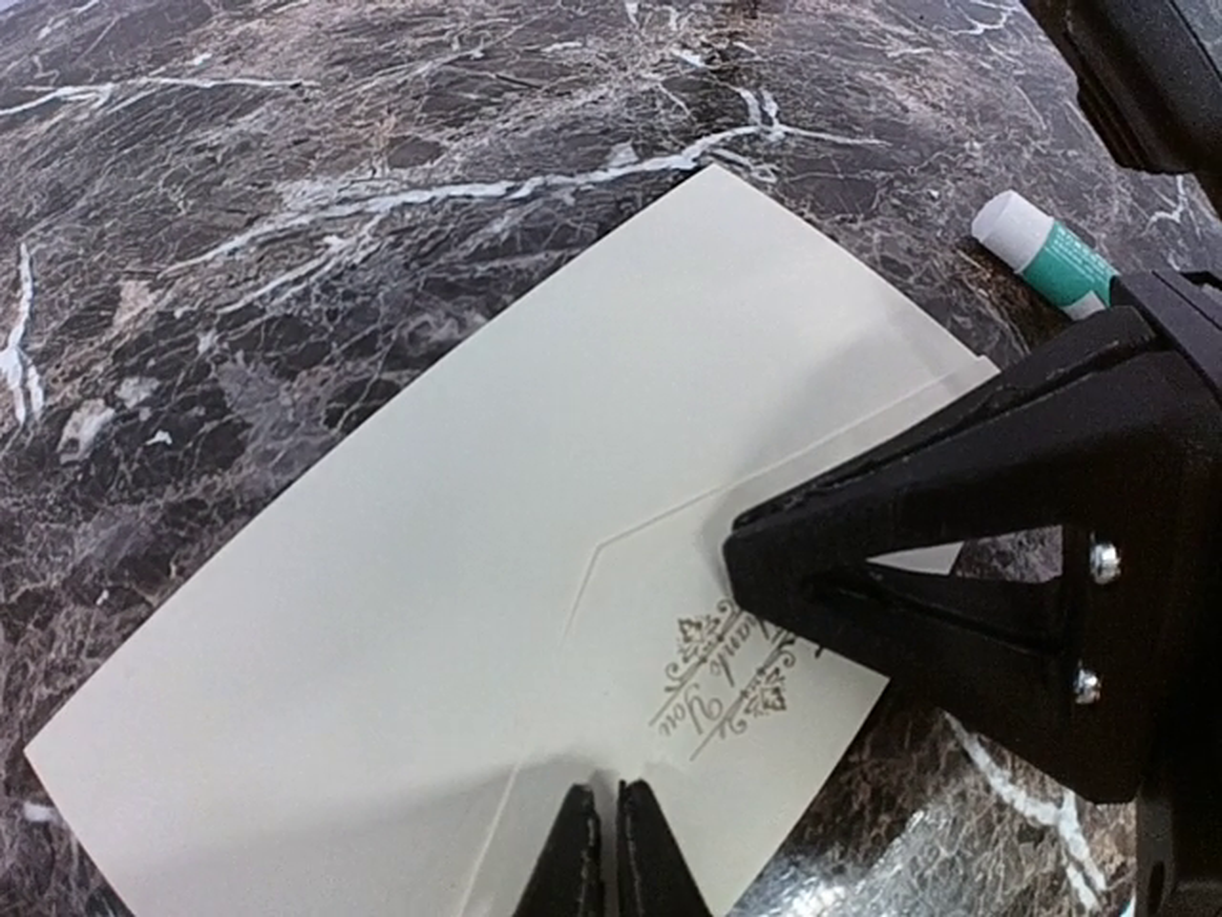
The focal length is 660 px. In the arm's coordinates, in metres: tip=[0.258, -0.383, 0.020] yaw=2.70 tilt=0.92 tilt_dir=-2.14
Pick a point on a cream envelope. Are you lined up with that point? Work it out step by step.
Cream envelope: pixel (298, 744)
Where the gripper would land if lowered straight down: (603, 807)
Gap right in the picture ≈ -0.052 m
Gap up in the picture ≈ 0.009 m
Picture right, in the arm's axes = (cos(yaw), sin(yaw)) = (cos(2.70), sin(2.70)) = (-0.904, 0.427)
Picture up, in the arm's axes = (-sin(yaw), cos(yaw)) = (-0.427, -0.904)
Move = gap right * picture right + gap up * picture up = -0.052 * (-0.904, 0.427) + 0.009 * (-0.427, -0.904) = (0.043, -0.030) m
New position = tip + move = (0.258, -0.383) + (0.043, -0.030) = (0.301, -0.413) m
Distance to move = sqrt(0.043^2 + (-0.030)^2) = 0.052 m
Lined up (within 0.02 m)? 0.052 >= 0.02, so no
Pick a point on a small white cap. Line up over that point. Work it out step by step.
Small white cap: pixel (1012, 228)
Where the gripper would land if lowered straight down: (603, 807)
Gap right in the picture ≈ 0.128 m
Gap up in the picture ≈ 0.143 m
Picture right, in the arm's axes = (cos(yaw), sin(yaw)) = (cos(2.70), sin(2.70)) = (-0.904, 0.427)
Picture up, in the arm's axes = (-sin(yaw), cos(yaw)) = (-0.427, -0.904)
Move = gap right * picture right + gap up * picture up = 0.128 * (-0.904, 0.427) + 0.143 * (-0.427, -0.904) = (-0.177, -0.075) m
New position = tip + move = (0.258, -0.383) + (-0.177, -0.075) = (0.081, -0.458) m
Distance to move = sqrt((-0.177)^2 + (-0.075)^2) = 0.192 m
Already lined up (within 0.02 m)? 0.192 >= 0.02, so no
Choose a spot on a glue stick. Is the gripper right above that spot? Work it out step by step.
Glue stick: pixel (1062, 268)
Where the gripper would land if lowered straight down: (603, 807)
Gap right in the picture ≈ 0.142 m
Gap up in the picture ≈ 0.130 m
Picture right, in the arm's axes = (cos(yaw), sin(yaw)) = (cos(2.70), sin(2.70)) = (-0.904, 0.427)
Picture up, in the arm's axes = (-sin(yaw), cos(yaw)) = (-0.427, -0.904)
Move = gap right * picture right + gap up * picture up = 0.142 * (-0.904, 0.427) + 0.130 * (-0.427, -0.904) = (-0.184, -0.057) m
New position = tip + move = (0.258, -0.383) + (-0.184, -0.057) = (0.074, -0.440) m
Distance to move = sqrt((-0.184)^2 + (-0.057)^2) = 0.193 m
Lined up (within 0.02 m)? 0.193 >= 0.02, so no
